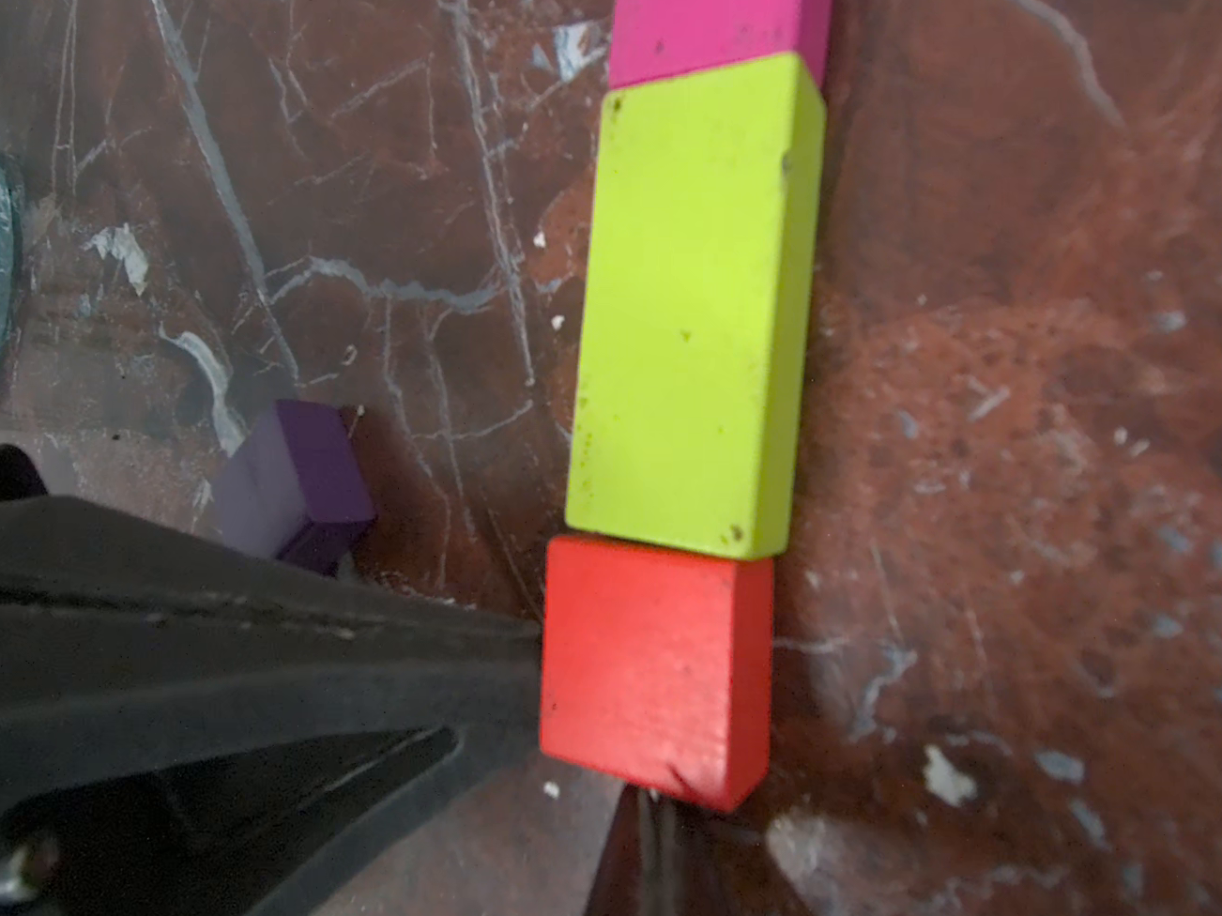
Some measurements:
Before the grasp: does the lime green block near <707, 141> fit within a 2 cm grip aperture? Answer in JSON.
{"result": false}
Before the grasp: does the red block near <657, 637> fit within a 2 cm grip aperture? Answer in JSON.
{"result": false}
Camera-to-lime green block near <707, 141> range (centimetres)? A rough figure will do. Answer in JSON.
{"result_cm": 8}
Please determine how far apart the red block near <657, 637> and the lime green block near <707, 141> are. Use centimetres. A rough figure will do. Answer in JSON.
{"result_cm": 6}
